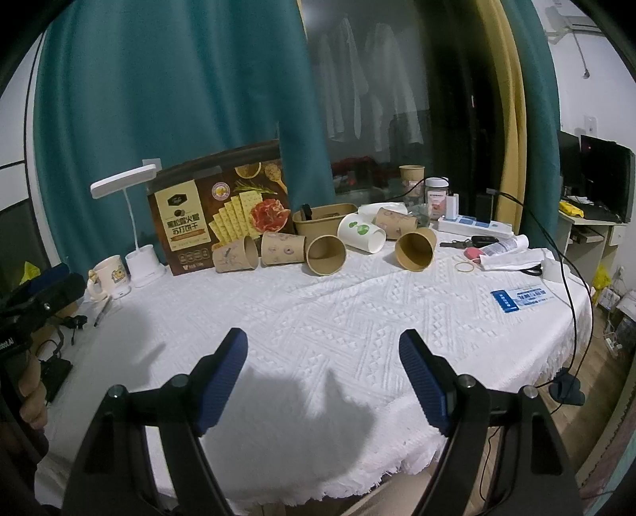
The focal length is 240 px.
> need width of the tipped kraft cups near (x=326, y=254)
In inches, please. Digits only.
3.0
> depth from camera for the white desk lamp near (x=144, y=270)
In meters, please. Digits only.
0.529
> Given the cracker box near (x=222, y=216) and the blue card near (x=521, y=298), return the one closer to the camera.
blue card
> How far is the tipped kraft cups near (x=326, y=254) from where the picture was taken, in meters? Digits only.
0.461
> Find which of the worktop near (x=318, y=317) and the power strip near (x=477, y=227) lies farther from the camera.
power strip
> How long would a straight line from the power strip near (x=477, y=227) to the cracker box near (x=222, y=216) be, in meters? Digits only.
0.583
